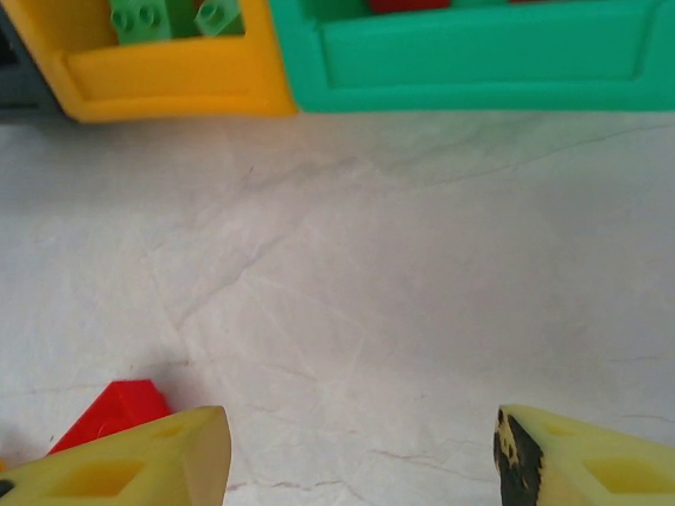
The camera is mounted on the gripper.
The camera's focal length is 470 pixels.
Q1. How far left/right must the TCP travel to sit in line with the yellow bin at pixel (182, 82)? A rough figure will do. Tell me briefly.
A1. I'd say 7 centimeters to the left.

Q2. Measure the sideways offset of the green bin at pixel (490, 52) from the jaws. A rough figure will do. Tell me briefly.
A2. Looks like 4 centimeters to the right.

Q3. how far forward along the tool axis is the yellow bin at pixel (182, 82) relative to the finger tips
A rough figure will do. Tell me briefly.
A3. About 12 centimeters, forward only.

Q4. How far forward is the green bin at pixel (490, 52), measured from the fingertips along where the gripper points? A rough figure will do. Tell me briefly.
A4. 8 centimeters or so.

Q5. Tell me whether the yellow bin at pixel (182, 82) is above or below the gripper axis in the wrist view, and how far. A rough figure will do. Tell me briefly.
A5. Looks like 5 centimeters up.

